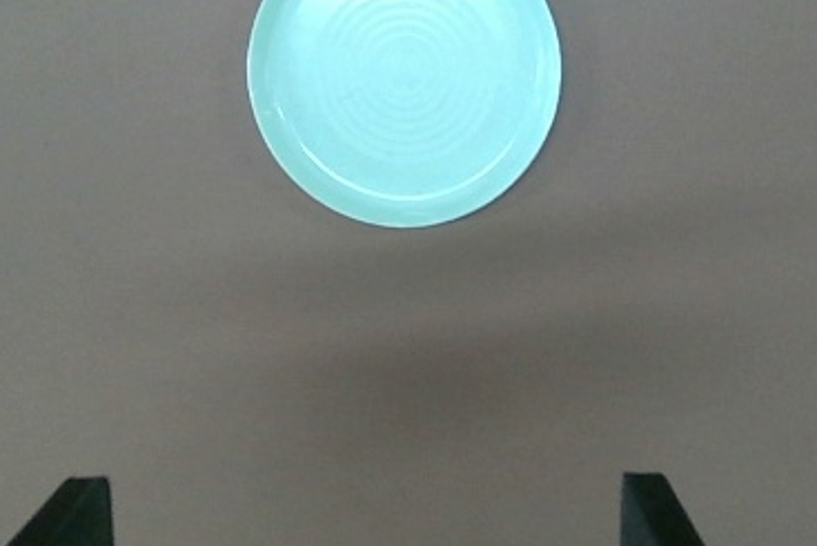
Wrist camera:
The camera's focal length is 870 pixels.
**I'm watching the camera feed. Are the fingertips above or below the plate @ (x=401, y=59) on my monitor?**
Below

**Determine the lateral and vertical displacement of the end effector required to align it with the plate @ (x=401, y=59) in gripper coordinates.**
Left 0.2 cm, then up 9.6 cm

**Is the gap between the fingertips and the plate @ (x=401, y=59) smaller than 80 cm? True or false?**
True

